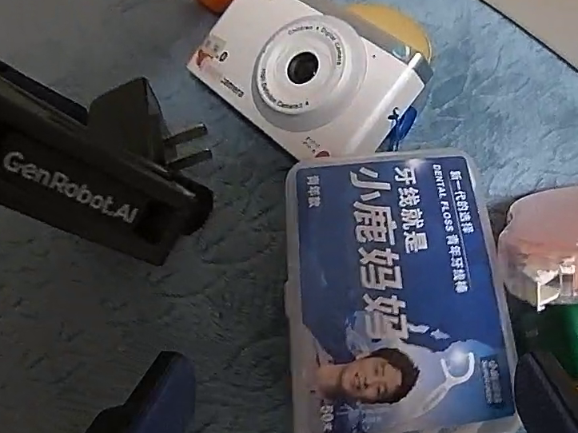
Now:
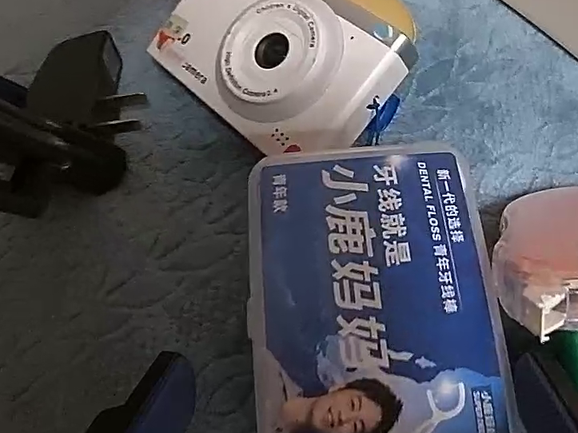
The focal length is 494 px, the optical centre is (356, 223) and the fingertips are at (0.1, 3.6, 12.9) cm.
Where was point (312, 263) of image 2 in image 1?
[342, 250]
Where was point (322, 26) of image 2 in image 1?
[347, 46]
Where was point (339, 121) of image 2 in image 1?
[363, 130]
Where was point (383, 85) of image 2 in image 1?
[402, 98]
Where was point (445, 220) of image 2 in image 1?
[457, 214]
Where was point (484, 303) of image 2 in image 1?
[491, 285]
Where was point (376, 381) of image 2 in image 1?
[397, 350]
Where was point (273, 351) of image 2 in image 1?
[308, 325]
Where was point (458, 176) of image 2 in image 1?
[468, 177]
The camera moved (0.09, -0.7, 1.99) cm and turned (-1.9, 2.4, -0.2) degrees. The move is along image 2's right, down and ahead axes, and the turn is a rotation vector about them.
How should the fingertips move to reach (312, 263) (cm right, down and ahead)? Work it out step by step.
Match in image 1: (342, 250)
Lens distortion: small
Without the rotation = (342, 250) rotated by (1.9, -2.4, 0.2) degrees = (321, 234)
Disparity in y = 234 - 263 = -29 px
Pixels from centre = 234 - 223 = 11 px
Depth = (focal length × move down - pixels from centre × move ahead) / disparity = (494 × (-0.7) - 11 × 1.99) / (-29) = (-345.8 - 21.89) / (-29) = -367.69 / (-29) = 12.7 cm
Right of the camera = (x - centre x) × depth / focal length = (312 - 356) × 12.7 / 494 = -1.1 cm
Down from the camera = (y - centre y) × depth / focal length = (263 - 223) × 12.7 / 494 = 1.0 cm
Offset = (right, down, depth) - fingertips = (-1.1, 1.0, 12.7) - (0.1, 3.6, 12.9) = (-1.2, -2.6, -0.2) cm
Between the fingers? no
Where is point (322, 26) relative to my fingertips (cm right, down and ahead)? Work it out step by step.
Match in image 1: (347, 46)
Lens distortion: too large to triangulate
Depth ≈ 15.4 cm
Right of the camera ≈ -1.1 cm
Down from the camera ≈ -6.5 cm
Offset = (right, down, depth) - fingertips = (-1.1, -6.5, 15.4) - (0.1, 3.6, 12.9) = (-1.2, -10.1, 2.5) cm
Between the fingers? no
